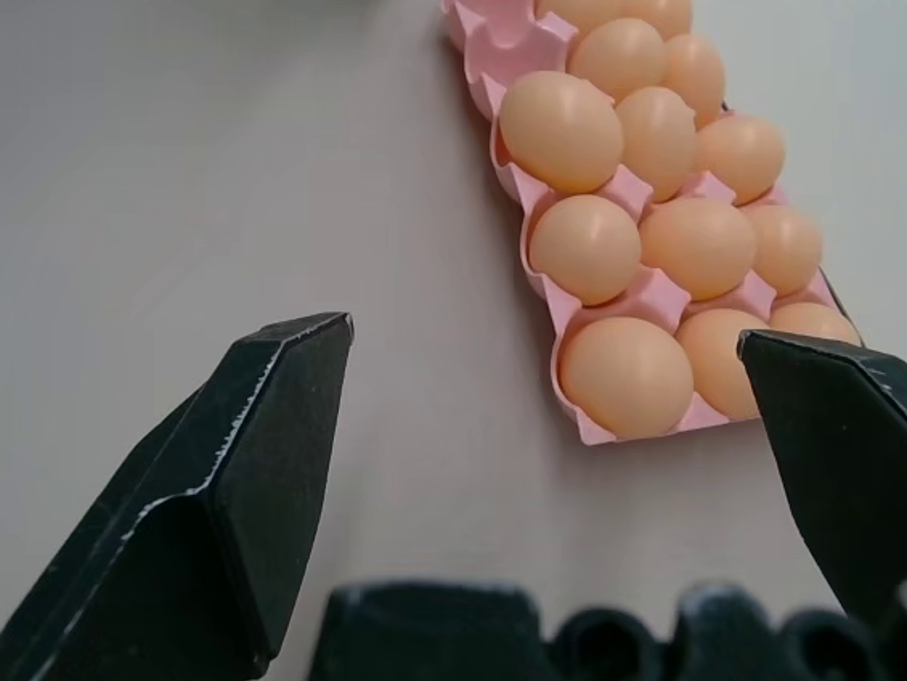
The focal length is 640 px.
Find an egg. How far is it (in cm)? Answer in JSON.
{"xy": [626, 370], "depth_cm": 19.7}
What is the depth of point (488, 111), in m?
0.250
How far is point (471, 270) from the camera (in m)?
0.235
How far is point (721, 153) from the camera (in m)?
0.272
